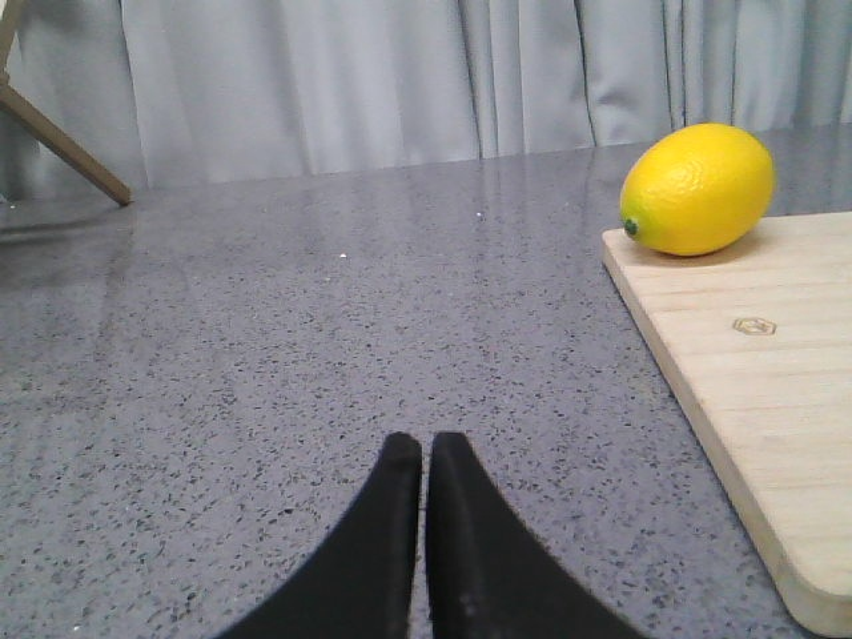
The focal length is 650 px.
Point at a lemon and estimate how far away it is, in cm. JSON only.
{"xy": [698, 188], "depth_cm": 33.4}
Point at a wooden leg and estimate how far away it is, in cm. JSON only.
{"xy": [60, 144], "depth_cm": 58.7}
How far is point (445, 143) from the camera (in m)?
0.73
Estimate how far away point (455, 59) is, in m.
0.69
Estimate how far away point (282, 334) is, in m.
0.38
